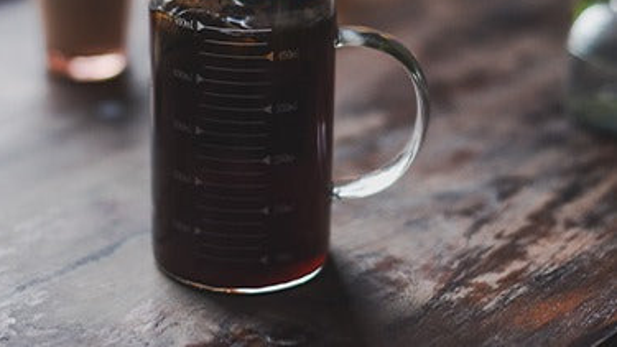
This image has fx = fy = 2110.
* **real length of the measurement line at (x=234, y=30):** 3.1 centimeters.
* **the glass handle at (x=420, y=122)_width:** 5.0 centimeters.
